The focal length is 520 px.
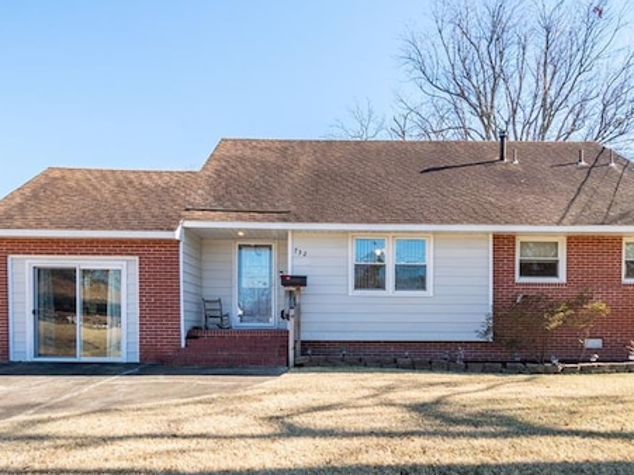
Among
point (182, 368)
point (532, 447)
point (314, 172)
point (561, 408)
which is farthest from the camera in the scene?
point (314, 172)

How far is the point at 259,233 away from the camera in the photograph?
1213 centimetres

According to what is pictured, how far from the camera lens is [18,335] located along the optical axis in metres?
10.9

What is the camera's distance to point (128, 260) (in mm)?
10844

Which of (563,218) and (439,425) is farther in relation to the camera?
(563,218)

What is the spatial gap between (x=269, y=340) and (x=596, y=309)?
6800 mm

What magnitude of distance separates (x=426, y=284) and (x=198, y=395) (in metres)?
5.57

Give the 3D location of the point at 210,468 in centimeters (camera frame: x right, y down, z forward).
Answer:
(-92, 200, 463)

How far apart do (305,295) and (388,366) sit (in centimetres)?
232

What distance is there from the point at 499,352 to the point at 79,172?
1098 cm

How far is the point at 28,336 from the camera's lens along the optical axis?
10.9 metres

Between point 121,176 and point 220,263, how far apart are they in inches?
136

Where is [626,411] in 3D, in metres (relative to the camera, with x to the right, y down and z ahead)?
(3.86, 2.16, 6.40)

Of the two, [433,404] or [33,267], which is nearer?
[433,404]

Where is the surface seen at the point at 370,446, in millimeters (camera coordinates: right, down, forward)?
(528, 2043, 5156)

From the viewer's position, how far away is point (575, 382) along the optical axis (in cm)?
852

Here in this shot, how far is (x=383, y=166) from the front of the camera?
45.2ft

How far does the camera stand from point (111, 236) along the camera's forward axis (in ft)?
34.8

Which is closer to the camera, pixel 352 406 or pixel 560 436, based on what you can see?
pixel 560 436

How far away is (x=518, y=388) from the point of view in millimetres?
7991

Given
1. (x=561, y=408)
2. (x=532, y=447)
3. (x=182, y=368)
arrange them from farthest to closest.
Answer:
(x=182, y=368), (x=561, y=408), (x=532, y=447)

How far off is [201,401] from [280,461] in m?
2.68

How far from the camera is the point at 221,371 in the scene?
973 cm
